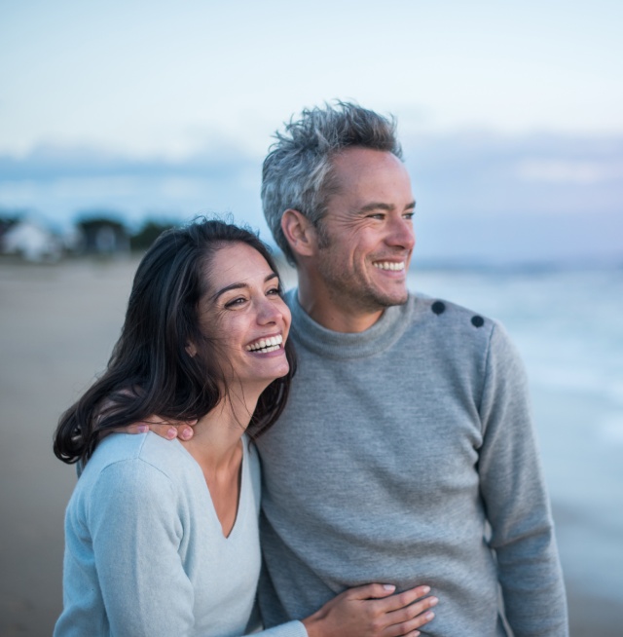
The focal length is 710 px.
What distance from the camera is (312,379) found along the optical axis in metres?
2.45

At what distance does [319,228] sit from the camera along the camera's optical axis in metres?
2.55

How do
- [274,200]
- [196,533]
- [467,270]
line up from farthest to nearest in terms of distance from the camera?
1. [467,270]
2. [274,200]
3. [196,533]

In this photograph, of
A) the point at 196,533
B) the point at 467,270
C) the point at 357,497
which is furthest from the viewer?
the point at 467,270

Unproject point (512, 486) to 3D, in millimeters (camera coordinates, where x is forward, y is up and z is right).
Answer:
(2369, -557, 667)

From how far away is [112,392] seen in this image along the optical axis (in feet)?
6.97

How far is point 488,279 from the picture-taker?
2672 cm

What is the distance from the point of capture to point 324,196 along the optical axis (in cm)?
253

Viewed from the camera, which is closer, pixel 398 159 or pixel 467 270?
pixel 398 159

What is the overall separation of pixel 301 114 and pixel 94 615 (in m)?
1.84

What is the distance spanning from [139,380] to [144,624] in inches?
27.3

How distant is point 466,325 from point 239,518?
3.18ft

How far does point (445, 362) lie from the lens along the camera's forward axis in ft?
7.80

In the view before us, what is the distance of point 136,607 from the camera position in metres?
1.77

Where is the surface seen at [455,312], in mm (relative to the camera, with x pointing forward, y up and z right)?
(2459, 22, 495)

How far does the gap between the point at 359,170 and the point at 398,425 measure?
890 millimetres

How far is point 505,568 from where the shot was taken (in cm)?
250

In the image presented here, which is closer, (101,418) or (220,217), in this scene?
(101,418)

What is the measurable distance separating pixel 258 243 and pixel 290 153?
1.72 feet

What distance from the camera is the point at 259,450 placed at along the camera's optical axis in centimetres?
247

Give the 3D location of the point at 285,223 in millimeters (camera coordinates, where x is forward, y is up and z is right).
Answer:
(2654, 353, -96)

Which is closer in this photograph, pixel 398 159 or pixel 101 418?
pixel 101 418

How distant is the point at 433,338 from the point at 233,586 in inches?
40.3
